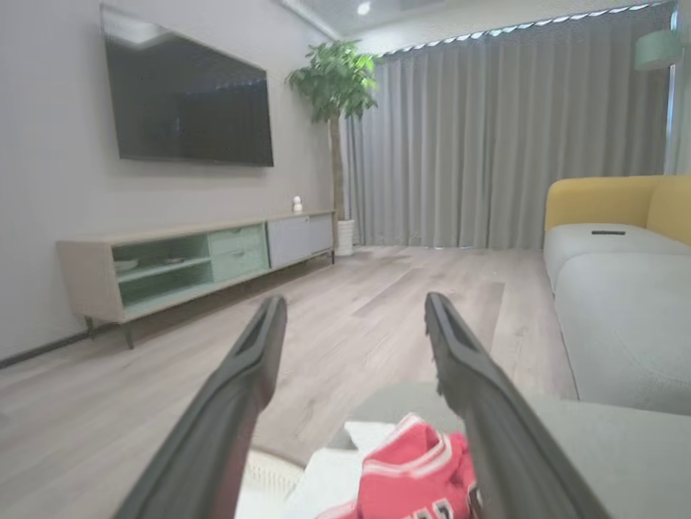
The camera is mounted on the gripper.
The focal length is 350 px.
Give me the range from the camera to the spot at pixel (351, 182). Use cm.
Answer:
428.8
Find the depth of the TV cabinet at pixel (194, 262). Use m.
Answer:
1.933
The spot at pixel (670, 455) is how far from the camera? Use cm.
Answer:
33.0
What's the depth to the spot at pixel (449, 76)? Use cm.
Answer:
359.4
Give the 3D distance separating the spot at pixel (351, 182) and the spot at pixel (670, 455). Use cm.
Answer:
412.5
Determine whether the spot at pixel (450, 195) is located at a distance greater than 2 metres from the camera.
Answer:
Yes.
